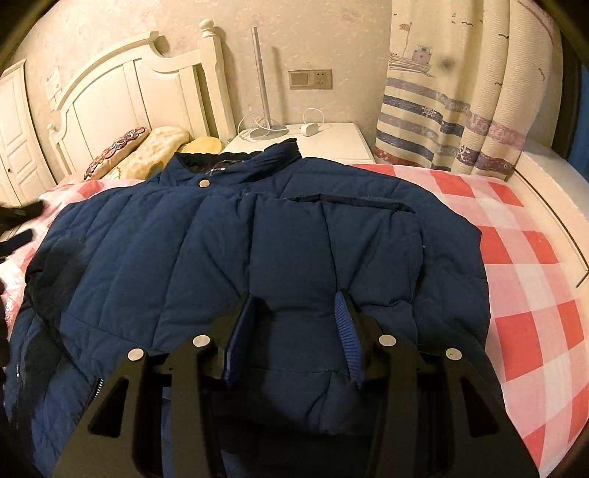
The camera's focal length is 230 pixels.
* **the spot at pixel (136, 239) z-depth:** 14.2cm
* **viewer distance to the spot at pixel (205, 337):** 7.3cm
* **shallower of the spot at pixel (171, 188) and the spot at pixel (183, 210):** the spot at pixel (183, 210)
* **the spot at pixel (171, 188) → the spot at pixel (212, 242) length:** 10.6cm
